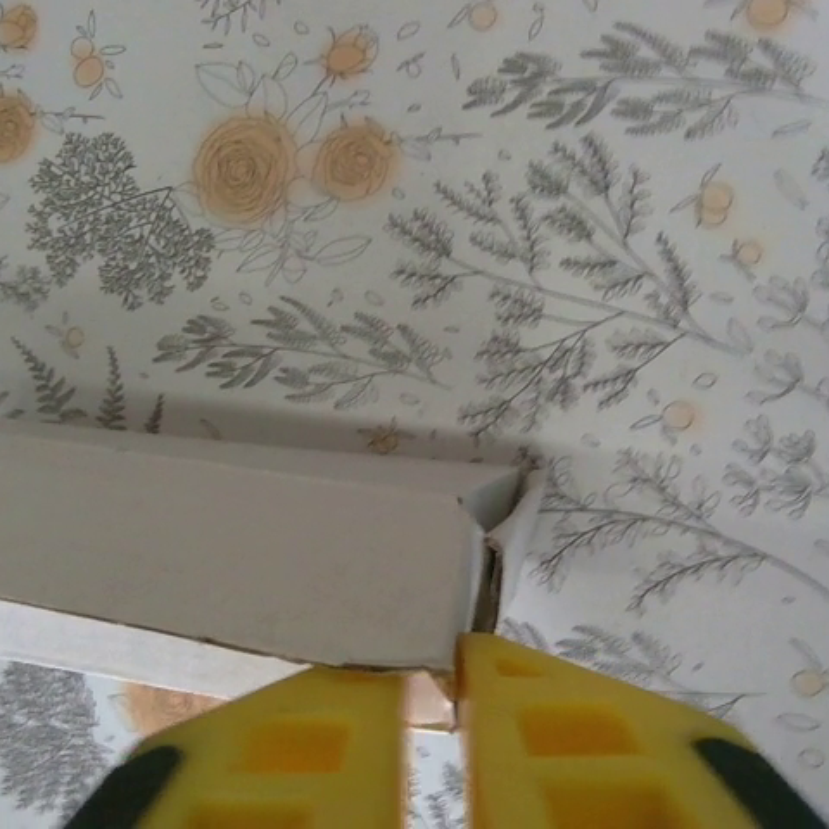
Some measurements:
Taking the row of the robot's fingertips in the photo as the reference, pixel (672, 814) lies below it.
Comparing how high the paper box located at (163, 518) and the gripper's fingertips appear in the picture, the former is higher.
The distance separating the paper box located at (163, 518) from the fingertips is 1.9 in.
